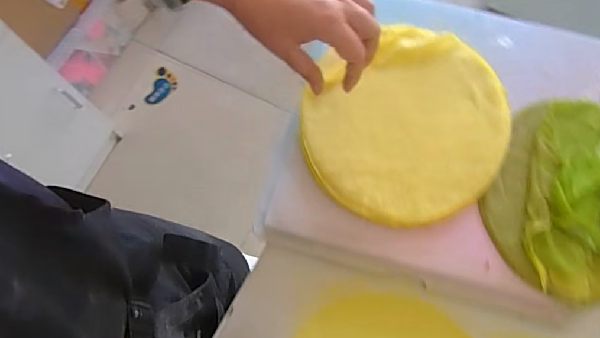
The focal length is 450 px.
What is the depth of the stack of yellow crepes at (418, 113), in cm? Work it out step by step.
Endpoints: (298, 125), (511, 125)
Physical size ~ 21.5 cm
Size in the image = 511 - 298 = 213 px
Depth = focal length * physical size / size in the image = 450 * 21.5 / 213 = 45.4 cm
